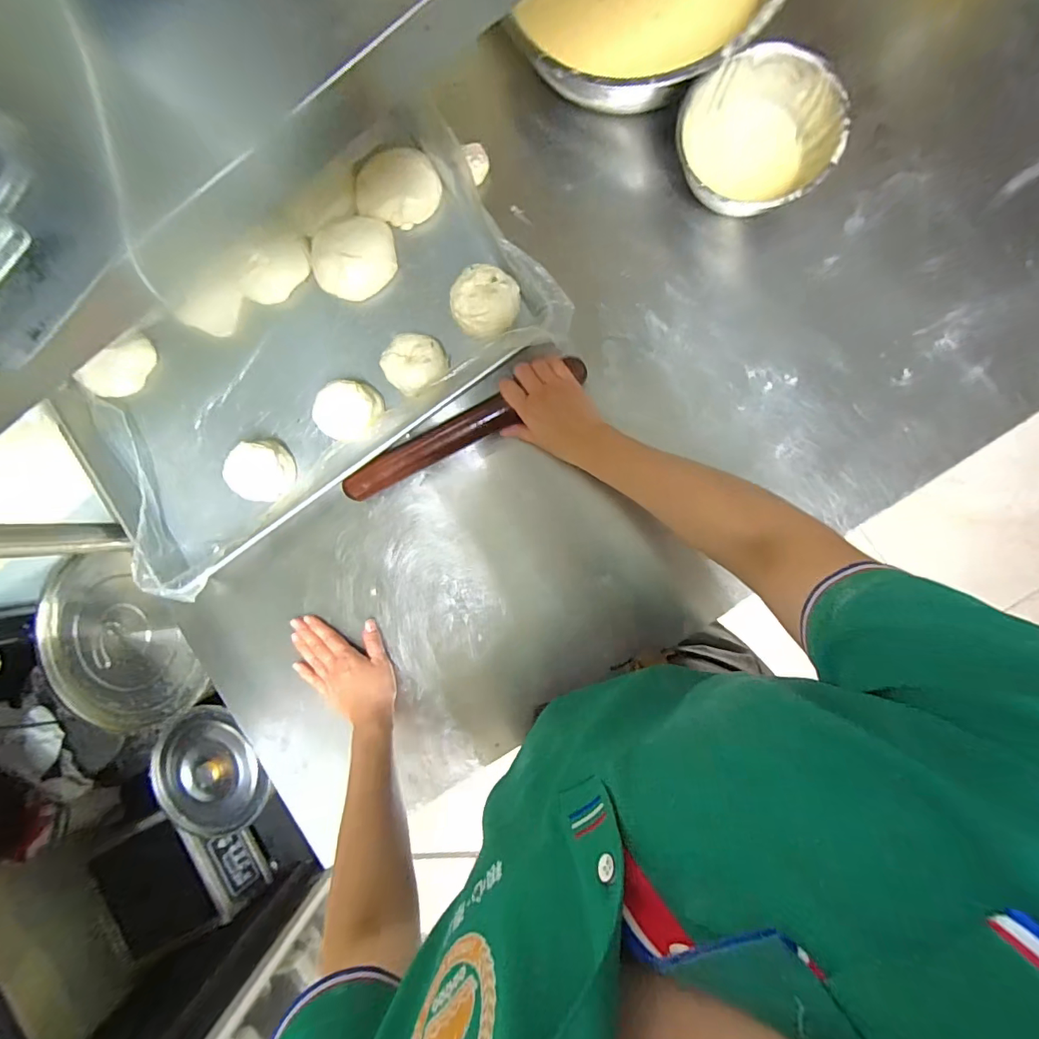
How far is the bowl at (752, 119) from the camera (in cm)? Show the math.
Opposite edges: (759, 41), (758, 215)
True size ≈ 19.2 cm
Apparent size = √((759 - 758)² + (215 - 41)²) = 174 px
Focal length ≈ 450 px
Distance from the camera = focal length · true size / apparent size = 450 · 19.2 / 174 = 49.7 cm
